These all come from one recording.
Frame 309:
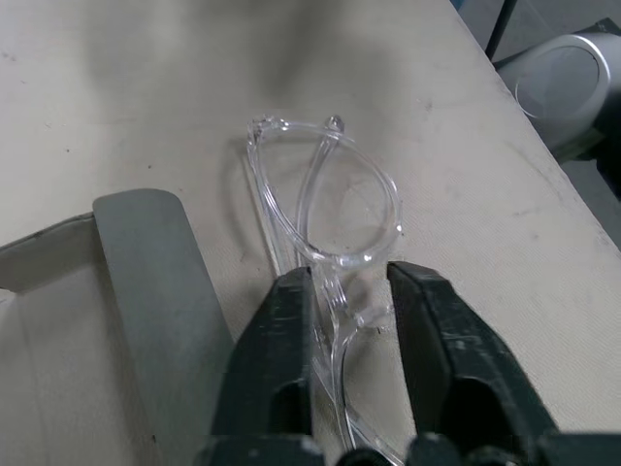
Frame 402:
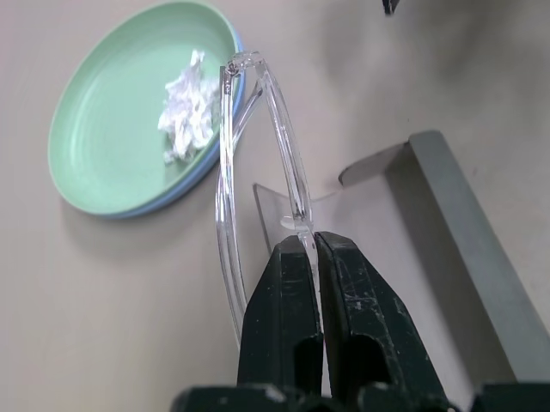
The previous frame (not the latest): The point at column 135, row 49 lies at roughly 5.5 in from the camera.
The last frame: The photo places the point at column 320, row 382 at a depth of 2.6 in.
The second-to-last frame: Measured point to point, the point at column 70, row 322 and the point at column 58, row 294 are 0.4 in apart.
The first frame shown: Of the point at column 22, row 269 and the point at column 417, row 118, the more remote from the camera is the point at column 417, row 118.
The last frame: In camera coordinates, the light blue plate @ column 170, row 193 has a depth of 8.8 in.
